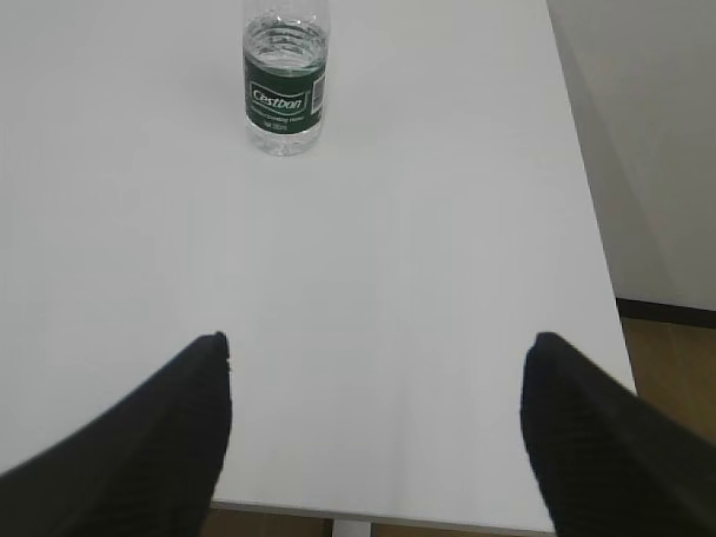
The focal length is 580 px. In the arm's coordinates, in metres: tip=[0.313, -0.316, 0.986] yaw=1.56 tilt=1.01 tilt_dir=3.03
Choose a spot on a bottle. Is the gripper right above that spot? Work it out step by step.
Bottle: at (284, 68)
Where the gripper would land: (301, 513)
Error right in the picture ≈ -0.031 m
Error up in the picture ≈ 0.269 m
Picture right, in the arm's axes = (cos(yaw), sin(yaw)) = (cos(1.56), sin(1.56)) = (0.011, 1.000)
Picture up, in the arm's axes = (-sin(yaw), cos(yaw)) = (-1.000, 0.011)
Move = error right × picture right + error up × picture up = -0.031 × (0.011, 1.000) + 0.269 × (-1.000, 0.011) = (-0.269, -0.028) m
New position = tip + move = (0.313, -0.316) + (-0.269, -0.028) = (0.044, -0.344) m
Length of the move = √((-0.269)² + (-0.028)²) = 0.270 m
Lined up (within 0.02 m)? 0.270 ≥ 0.02, so no
